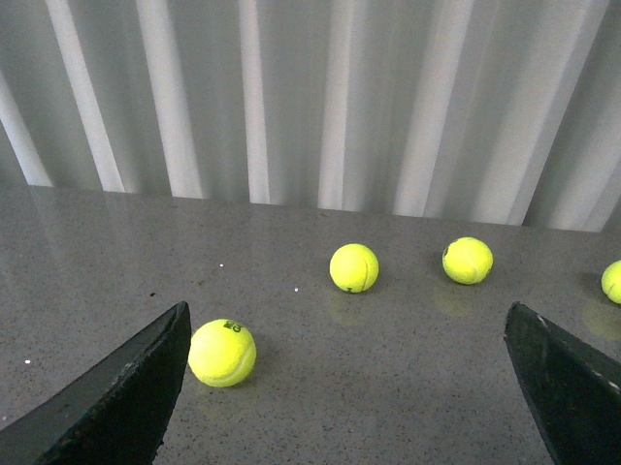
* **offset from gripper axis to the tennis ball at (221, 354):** 9.2 centimetres left; 20.9 centimetres down.
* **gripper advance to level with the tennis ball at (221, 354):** 18.5 centimetres.
